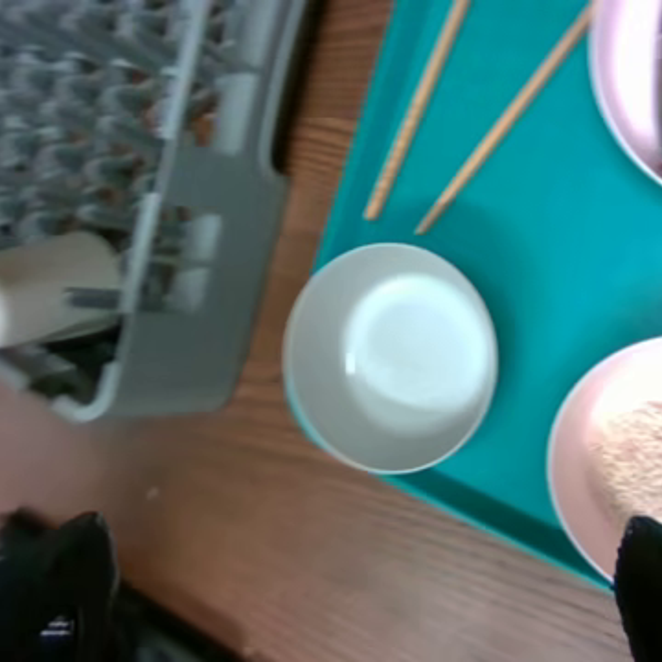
To get to the white bowl at (390, 350) in this view, which way must the white cup slide, left or right?
1) left 2) right
-> 2) right
Does the white bowl at (390, 350) have a width larger than 6 cm?
1) No 2) Yes
-> 2) Yes
Relative to the smooth teal tray at (607, 267), where is the white cup at (10, 306) along the camera's left/right, up/down and forward/back axes?
1) left by 33.9 cm, then down by 1.8 cm, then forward by 4.6 cm 2) right by 33.9 cm, then down by 1.8 cm, then forward by 4.6 cm
-> 1) left by 33.9 cm, then down by 1.8 cm, then forward by 4.6 cm
